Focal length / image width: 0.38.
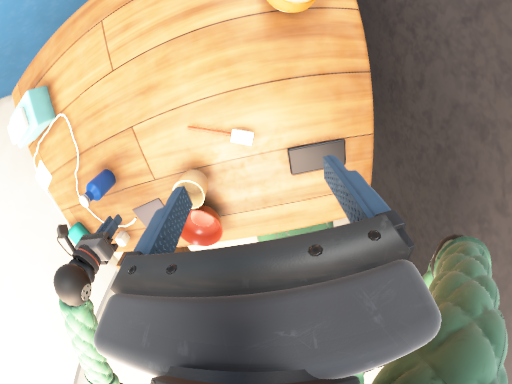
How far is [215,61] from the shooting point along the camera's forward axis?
0.993 ft

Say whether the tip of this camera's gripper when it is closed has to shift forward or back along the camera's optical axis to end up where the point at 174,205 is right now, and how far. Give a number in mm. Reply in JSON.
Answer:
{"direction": "back", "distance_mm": 21}

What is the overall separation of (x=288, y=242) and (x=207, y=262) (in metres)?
0.028

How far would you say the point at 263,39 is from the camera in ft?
0.924

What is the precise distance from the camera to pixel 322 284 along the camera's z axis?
0.156ft

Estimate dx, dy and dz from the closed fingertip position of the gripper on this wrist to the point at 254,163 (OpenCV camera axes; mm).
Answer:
(-1, -53, 265)

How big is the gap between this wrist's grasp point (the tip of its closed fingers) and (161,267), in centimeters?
10.1

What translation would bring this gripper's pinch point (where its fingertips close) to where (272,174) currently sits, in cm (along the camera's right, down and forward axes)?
(3.8, -3.0, 27.9)

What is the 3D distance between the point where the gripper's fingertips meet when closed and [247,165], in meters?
0.272

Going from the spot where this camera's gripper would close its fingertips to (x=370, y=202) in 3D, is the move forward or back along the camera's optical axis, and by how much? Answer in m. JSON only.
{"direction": "back", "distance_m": 0.067}

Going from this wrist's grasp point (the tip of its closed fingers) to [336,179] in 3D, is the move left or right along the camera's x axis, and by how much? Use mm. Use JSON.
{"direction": "right", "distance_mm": 53}

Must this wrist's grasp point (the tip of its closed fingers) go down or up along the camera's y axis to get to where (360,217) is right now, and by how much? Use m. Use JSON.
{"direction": "down", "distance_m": 0.021}

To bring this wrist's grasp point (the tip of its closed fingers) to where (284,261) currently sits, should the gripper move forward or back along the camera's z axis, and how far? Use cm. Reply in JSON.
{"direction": "back", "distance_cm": 9.5}

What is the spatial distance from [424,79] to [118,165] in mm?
951

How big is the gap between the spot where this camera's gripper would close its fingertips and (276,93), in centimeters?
26.1

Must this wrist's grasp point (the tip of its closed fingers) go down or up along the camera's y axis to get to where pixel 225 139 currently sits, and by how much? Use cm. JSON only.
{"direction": "up", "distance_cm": 9.9}

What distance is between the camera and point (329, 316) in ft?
0.126

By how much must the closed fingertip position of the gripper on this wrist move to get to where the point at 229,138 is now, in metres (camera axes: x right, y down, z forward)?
(-0.052, -0.100, 0.234)

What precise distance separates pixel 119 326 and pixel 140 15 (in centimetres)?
47.5

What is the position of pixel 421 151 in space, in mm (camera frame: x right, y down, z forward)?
(615, -151, 539)
